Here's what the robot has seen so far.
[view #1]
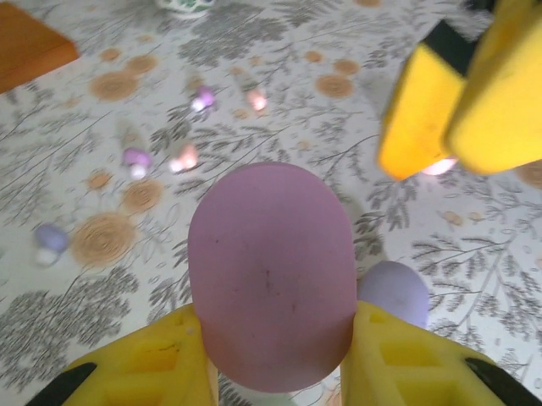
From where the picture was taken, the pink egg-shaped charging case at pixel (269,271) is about 3.0in away.
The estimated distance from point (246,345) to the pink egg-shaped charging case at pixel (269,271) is 0.8in.
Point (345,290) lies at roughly 3.0in from the camera.
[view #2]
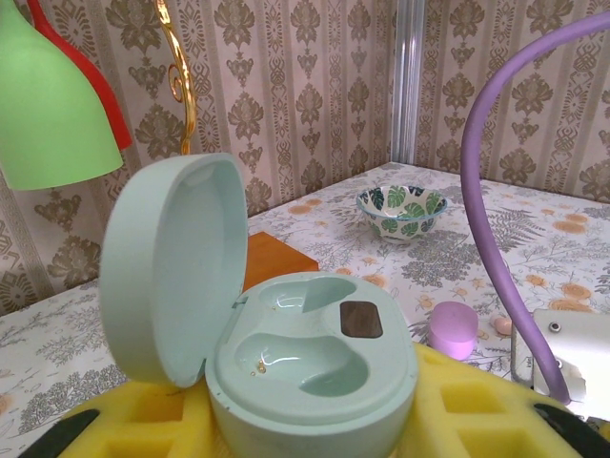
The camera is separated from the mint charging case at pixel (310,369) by 2.8in.
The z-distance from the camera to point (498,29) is 26.8in.
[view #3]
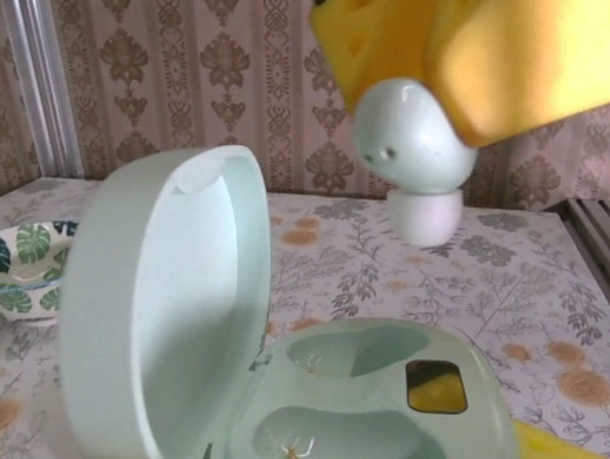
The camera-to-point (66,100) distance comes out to 31.5in.
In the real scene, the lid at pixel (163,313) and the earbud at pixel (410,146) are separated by 1.5in, point to point.
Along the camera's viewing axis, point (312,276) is 20.4in out.
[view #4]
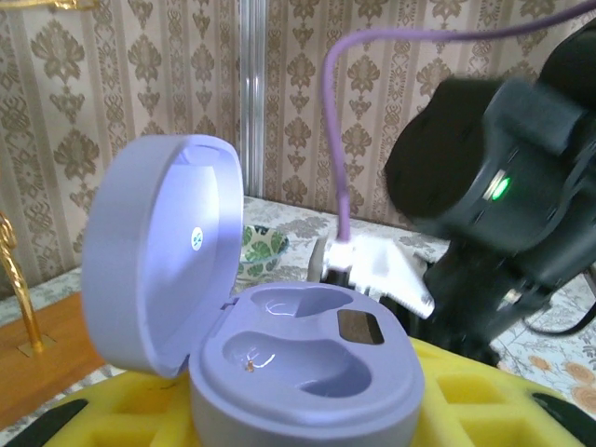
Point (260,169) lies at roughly 35.8in from the camera.
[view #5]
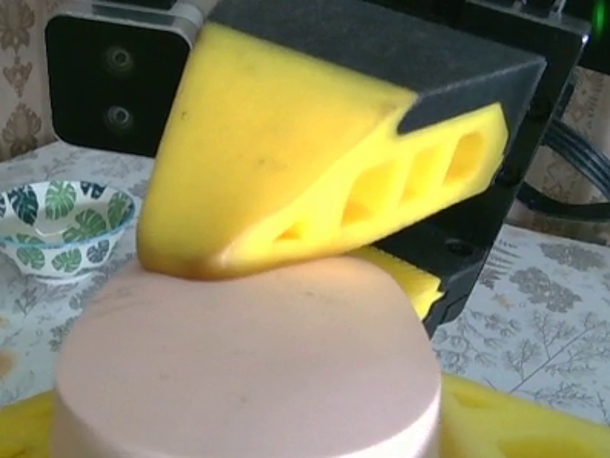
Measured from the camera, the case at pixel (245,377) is 2.3in away.
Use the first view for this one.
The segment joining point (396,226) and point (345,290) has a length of 7.3in.
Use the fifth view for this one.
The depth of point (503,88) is 3.6in.
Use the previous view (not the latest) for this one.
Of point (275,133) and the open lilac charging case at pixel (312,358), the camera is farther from point (275,133).
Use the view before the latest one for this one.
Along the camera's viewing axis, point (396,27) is 26.9in out.
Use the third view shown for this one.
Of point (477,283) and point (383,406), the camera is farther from point (477,283).
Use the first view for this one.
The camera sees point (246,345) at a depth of 3.1in.
